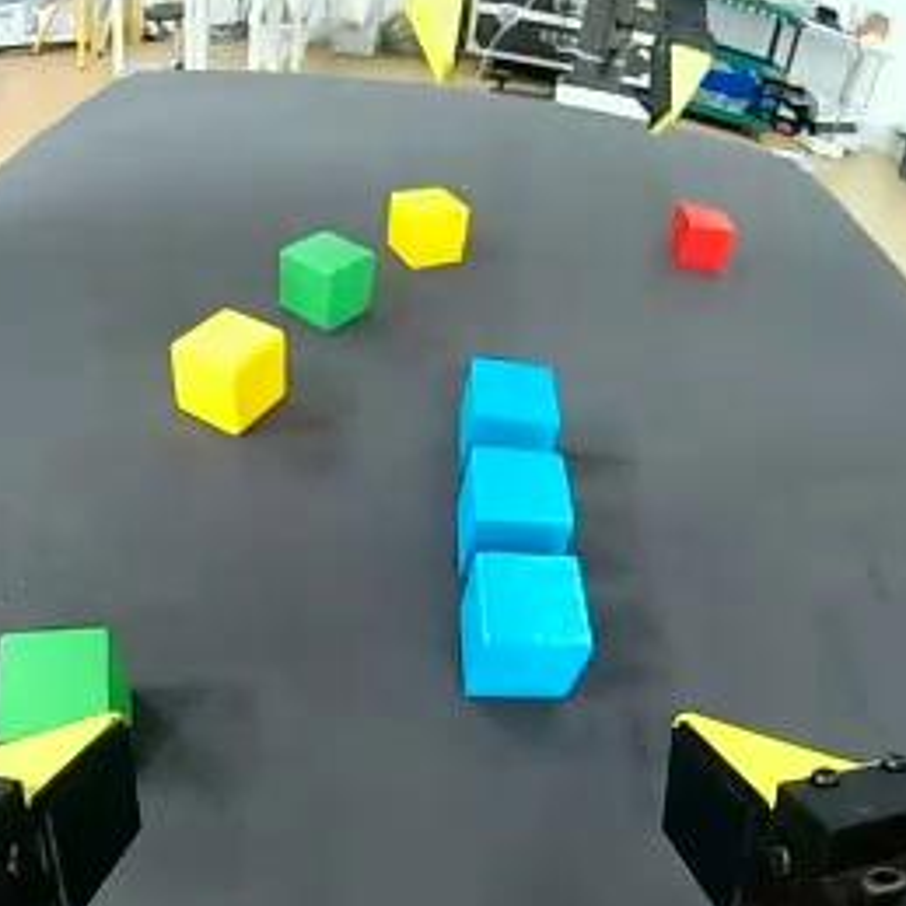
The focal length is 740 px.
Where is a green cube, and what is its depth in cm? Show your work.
Pixel: (323, 267)
Edge pixels: (280, 256), (367, 300)
Span in pixels = √((367 - 280)² + (300 - 256)²) = 97 px
Real span ≈ 4.3 cm
Distance = focal length · real span / span in pixels = 740 · 4.3 / 97 = 32.8 cm
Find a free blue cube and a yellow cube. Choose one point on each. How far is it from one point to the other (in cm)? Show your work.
Free blue cube: pixel (526, 624), depth ≈ 18.6 cm
Yellow cube: pixel (232, 362), depth ≈ 24.7 cm
Gap in the image plane ≈ 12.0 cm
Depth gap = 24.7 - 18.6 = 6.1 cm
Straight-line distance = √(gap in the image plane² + depth gap²) = √(12.0² + 6.1²) = 13.5 cm
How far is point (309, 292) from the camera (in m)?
0.31
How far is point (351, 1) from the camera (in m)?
3.47
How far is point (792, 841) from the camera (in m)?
0.07
